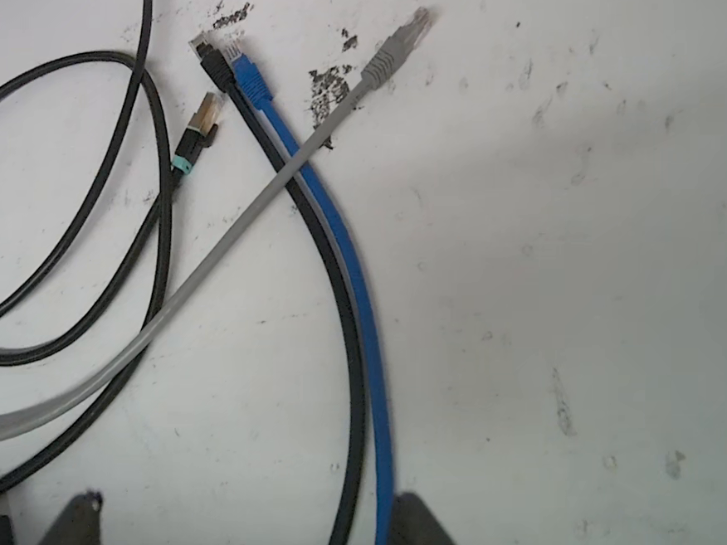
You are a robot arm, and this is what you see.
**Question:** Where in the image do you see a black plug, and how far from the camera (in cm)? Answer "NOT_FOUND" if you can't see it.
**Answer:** (214,56), 29.5 centimetres

